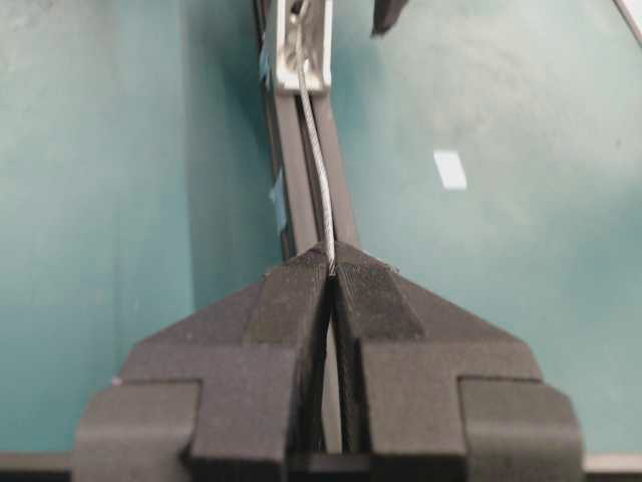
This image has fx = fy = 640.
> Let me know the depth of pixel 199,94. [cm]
Pixel 199,94 sits 25.3 centimeters from the camera.
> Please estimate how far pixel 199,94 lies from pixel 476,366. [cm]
Pixel 476,366 lies at a distance from pixel 199,94 of about 21.0 centimeters.
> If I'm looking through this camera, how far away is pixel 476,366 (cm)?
Seen from the camera, pixel 476,366 lies at a depth of 6.4 centimeters.
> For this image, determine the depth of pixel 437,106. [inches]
In this image, the depth of pixel 437,106 is roughly 10.9 inches.
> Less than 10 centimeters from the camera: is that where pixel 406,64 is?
no
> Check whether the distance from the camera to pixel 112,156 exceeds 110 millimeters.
yes
